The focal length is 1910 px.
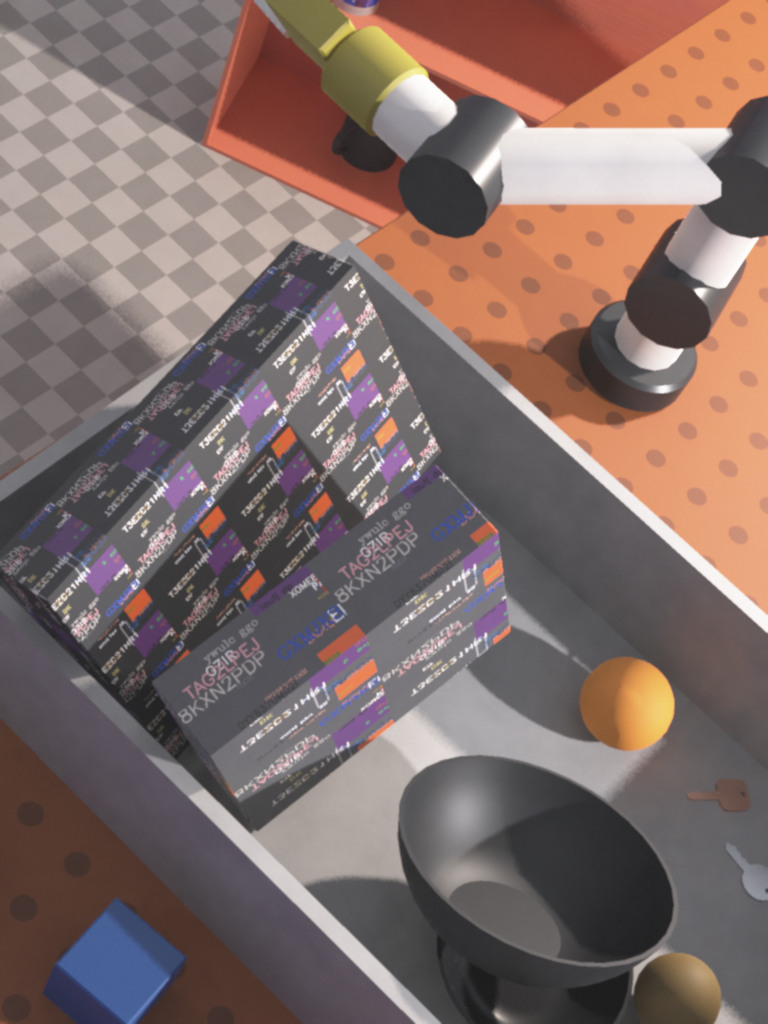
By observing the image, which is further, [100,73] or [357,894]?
[100,73]

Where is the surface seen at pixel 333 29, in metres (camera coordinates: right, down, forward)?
(-0.036, -0.344, 1.361)

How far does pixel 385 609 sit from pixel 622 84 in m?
0.795

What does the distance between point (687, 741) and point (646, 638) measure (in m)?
0.080

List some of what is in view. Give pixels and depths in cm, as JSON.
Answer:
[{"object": "ball", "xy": [677, 991], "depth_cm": 121.9}, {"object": "box", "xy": [223, 481], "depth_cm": 116.8}]

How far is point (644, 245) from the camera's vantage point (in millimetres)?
1643

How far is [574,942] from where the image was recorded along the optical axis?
1.216 metres

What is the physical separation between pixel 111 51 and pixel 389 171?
1.448ft

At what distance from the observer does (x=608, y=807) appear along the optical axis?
4.116ft

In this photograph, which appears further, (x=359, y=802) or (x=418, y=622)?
(x=359, y=802)

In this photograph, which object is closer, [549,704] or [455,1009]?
[455,1009]

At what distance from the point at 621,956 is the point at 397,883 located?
16.2 centimetres

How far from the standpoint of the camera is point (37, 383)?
2.449 metres

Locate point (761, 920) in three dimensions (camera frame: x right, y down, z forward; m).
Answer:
(0.262, 0.284, 1.326)

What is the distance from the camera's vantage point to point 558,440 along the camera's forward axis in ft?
4.418

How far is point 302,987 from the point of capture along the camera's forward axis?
1.169 metres

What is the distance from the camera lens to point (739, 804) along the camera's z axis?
136.7 centimetres

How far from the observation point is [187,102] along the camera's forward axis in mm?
2777
